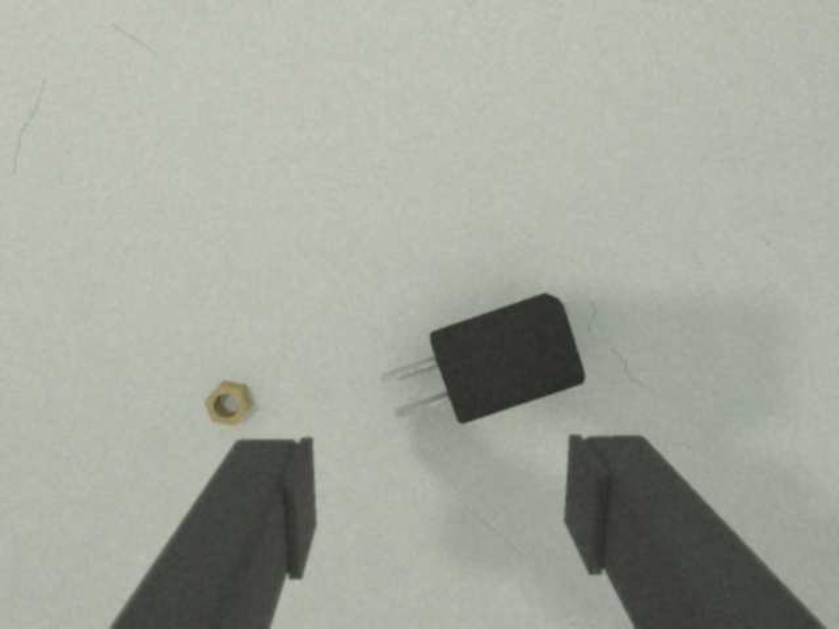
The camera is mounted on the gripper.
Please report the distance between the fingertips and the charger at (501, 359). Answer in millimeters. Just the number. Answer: 74
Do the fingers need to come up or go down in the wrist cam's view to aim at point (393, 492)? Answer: down
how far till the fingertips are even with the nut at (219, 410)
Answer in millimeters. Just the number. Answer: 88
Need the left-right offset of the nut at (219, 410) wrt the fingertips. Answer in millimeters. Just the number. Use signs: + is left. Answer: 69
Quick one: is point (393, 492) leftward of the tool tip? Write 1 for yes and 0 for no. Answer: 1
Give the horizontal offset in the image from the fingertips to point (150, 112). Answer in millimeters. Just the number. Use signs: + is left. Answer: 88
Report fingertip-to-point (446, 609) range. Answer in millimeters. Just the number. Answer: 131
